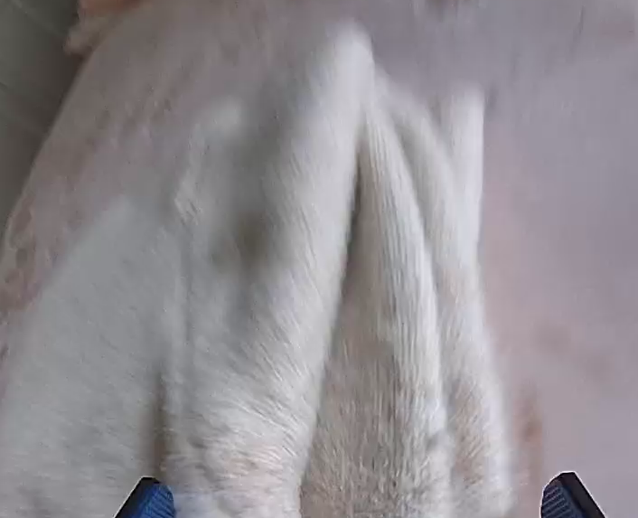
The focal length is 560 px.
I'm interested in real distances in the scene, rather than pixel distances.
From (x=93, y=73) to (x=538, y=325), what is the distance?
2.639 feet

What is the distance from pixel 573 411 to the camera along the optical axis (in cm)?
14.5

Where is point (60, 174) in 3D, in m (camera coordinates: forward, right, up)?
(0.598, -0.301, 0.107)

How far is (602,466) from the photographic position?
0.430 feet

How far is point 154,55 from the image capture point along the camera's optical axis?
1.998ft

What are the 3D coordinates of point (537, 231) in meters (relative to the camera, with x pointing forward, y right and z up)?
(0.185, 0.076, 0.011)

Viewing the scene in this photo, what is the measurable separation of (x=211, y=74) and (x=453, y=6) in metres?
0.233

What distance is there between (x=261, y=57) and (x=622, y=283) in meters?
0.336

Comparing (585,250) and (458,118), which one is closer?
(585,250)

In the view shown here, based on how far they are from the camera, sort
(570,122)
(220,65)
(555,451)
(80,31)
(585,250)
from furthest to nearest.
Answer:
1. (80,31)
2. (220,65)
3. (570,122)
4. (585,250)
5. (555,451)

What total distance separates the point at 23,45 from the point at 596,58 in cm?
174.4

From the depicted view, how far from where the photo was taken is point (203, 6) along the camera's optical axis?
0.599 metres

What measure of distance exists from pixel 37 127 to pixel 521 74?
1570mm

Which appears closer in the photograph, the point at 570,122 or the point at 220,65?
the point at 570,122

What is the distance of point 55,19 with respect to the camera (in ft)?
5.264

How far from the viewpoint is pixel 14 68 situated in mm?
1428

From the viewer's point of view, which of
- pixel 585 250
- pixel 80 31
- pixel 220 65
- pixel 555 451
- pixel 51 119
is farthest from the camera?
pixel 51 119

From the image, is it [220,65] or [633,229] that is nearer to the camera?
[633,229]

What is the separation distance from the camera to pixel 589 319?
6.15 inches

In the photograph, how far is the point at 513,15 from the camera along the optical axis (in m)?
0.261

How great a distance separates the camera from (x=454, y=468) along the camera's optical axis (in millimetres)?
144

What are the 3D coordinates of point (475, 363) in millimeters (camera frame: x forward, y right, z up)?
(159, 47, -31)

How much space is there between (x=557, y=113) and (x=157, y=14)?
680 millimetres
